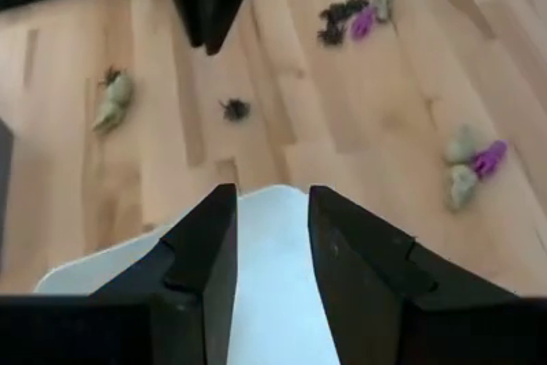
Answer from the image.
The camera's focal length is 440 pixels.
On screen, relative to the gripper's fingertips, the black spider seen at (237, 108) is higher.
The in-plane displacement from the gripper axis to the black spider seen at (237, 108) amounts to 0.008 metres left and 0.072 metres down.
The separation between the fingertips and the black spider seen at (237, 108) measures 0.314 metres.
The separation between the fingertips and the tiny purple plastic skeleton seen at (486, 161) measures 0.304 metres.
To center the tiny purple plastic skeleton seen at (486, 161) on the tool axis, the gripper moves 0.188 metres right and 0.089 metres down.
